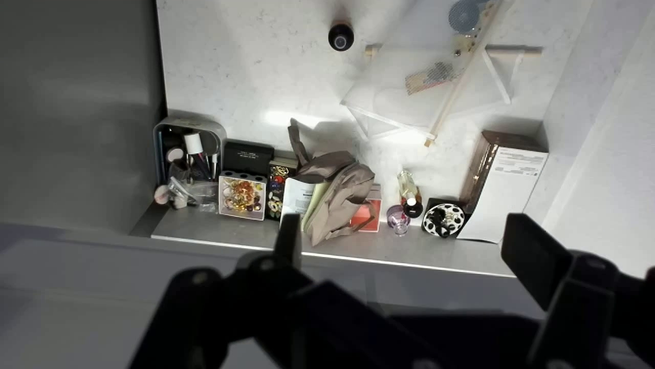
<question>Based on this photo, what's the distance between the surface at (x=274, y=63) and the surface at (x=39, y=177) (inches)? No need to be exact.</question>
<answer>Approximately 18 inches.</answer>
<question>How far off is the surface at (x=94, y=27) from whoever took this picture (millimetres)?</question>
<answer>The depth is 552 millimetres.</answer>
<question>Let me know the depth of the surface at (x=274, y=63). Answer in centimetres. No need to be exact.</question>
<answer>I'd estimate 79 centimetres.</answer>
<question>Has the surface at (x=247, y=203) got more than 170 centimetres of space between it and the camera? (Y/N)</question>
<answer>N</answer>
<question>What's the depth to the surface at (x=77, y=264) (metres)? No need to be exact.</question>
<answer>Around 0.35 metres.</answer>
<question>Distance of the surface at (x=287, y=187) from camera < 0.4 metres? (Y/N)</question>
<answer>N</answer>
